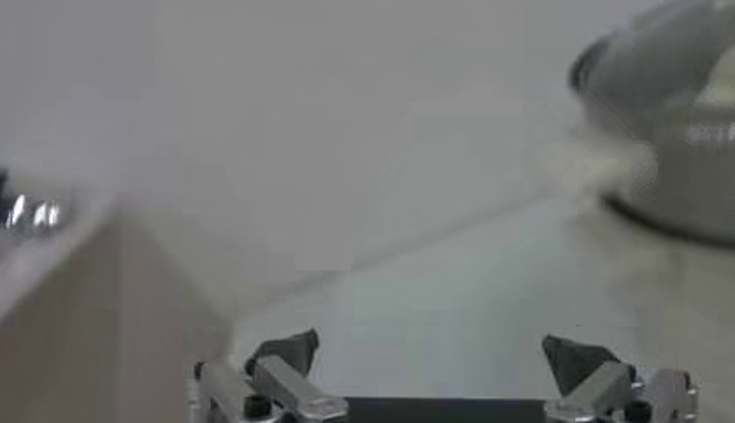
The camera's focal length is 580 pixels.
> What's the distance between the surface at 32,78 and the surface at 702,381, in centimetres? Round it.
71
> how far is the surface at 448,236 from the surface at 23,390 in real life
(in centimetres) Round it.
62
> Please identify which of the surface at 702,381 and the surface at 32,78 is nearest the camera.
surface at 702,381
> Report the depth value at the surface at 23,390. (in centimetres) Round it.
83
